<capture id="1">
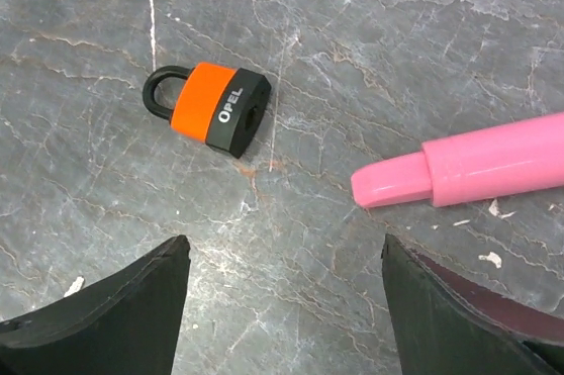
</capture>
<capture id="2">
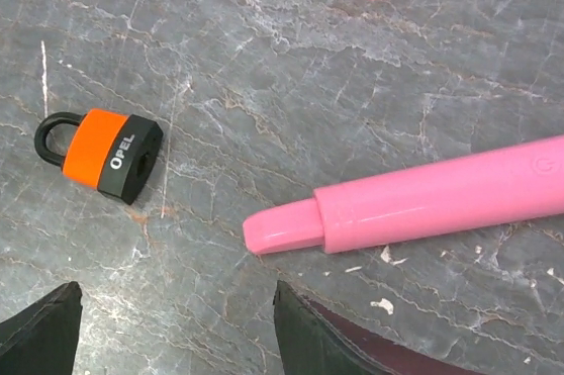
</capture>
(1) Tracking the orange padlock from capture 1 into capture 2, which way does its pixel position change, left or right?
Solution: Left
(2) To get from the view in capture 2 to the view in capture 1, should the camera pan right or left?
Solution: Left
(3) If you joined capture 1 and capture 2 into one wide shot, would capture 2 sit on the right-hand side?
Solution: Yes
